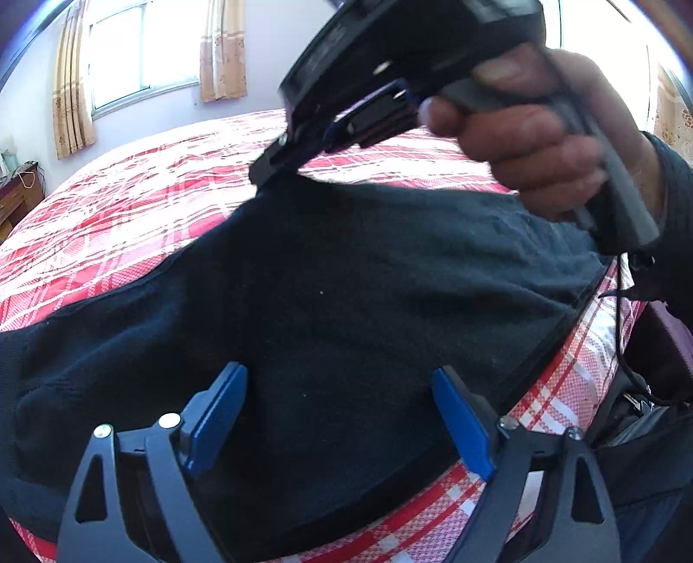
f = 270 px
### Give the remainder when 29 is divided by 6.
Five

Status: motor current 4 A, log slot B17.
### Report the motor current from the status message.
The motor current is 4 A.

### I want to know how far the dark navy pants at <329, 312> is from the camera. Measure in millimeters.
Relative to the camera, the dark navy pants at <329, 312> sits at a depth of 132 mm.

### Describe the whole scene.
A dark garment is spread out on a bed with a red and white plaid cover. A person's hand holds a black tool whose tip is at the garment's upper edge, while two blue-tipped gripper fingers are in the foreground. Behind the bed are a bright window and patterned tan curtains.

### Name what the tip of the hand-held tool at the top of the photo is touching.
A piece of dark fabric

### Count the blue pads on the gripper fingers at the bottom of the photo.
Two

